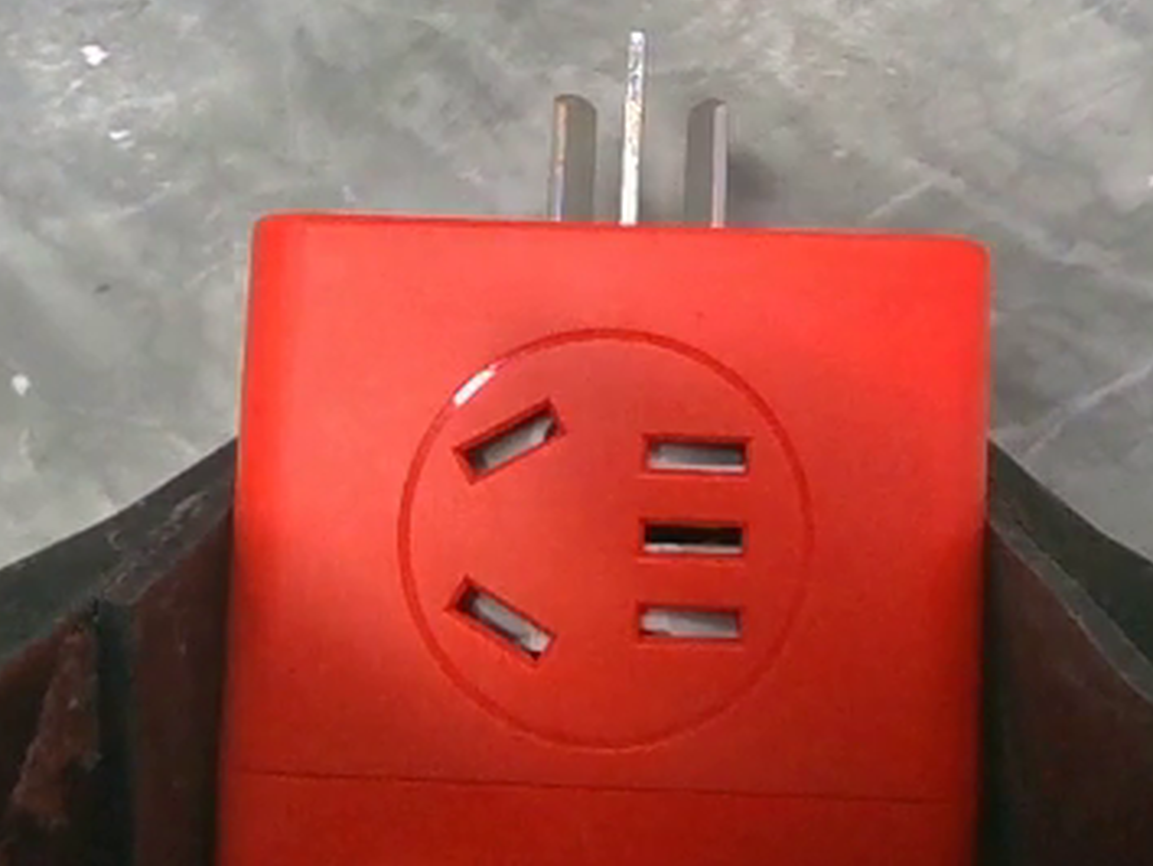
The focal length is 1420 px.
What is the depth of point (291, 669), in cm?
8.1
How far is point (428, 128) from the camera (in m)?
0.178
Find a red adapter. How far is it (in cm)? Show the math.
Position in the image: (597, 714)
Edges: (240, 499), (982, 535)
Span in the image = √((982 - 240)² + (535 - 499)²) = 743 px
True span ≈ 5.6 cm
Depth = focal length · true span / span in the image = 1420 · 5.6 / 743 = 10.7 cm
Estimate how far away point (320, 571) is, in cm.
10.5
